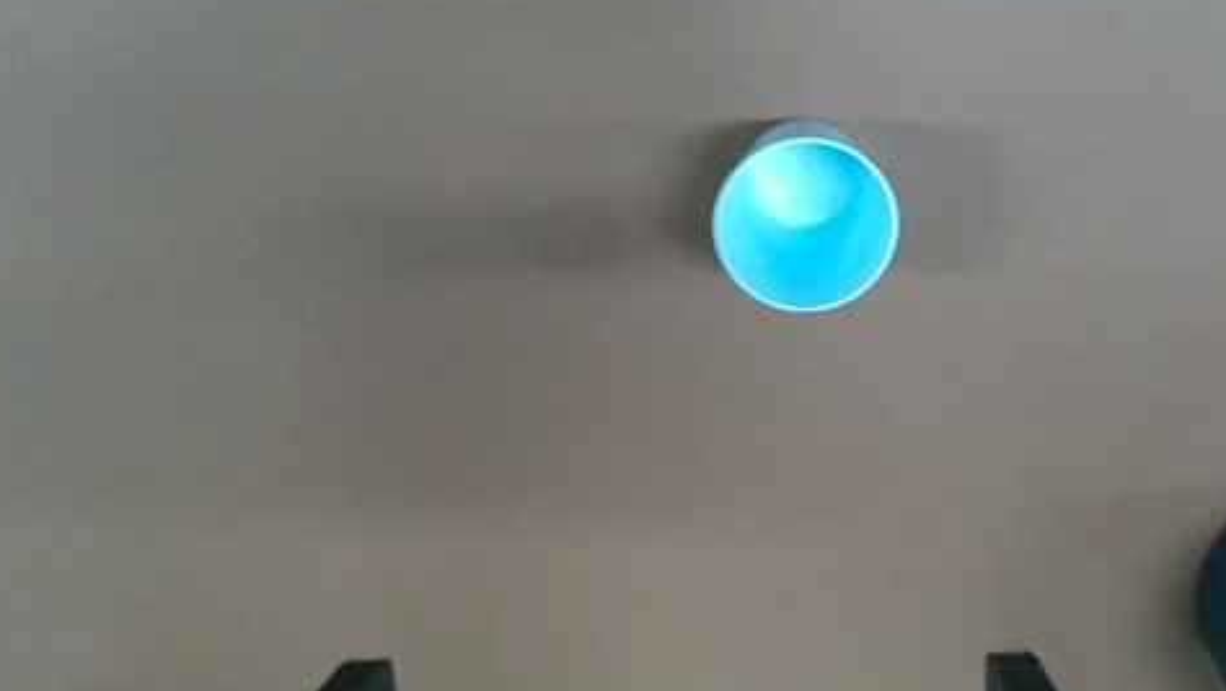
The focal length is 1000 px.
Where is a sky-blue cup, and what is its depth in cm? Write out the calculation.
Location: (803, 223)
Edge pixels: (745, 288), (865, 156)
Apparent size = sqrt((865 - 745)^2 + (288 - 156)^2) = 178 px
True size: about 8.4 cm
Depth = focal length * true size / apparent size = 1000 * 8.4 / 178 = 47.2 cm
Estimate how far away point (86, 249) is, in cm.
52.2
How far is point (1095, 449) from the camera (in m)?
0.550
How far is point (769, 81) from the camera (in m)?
0.476
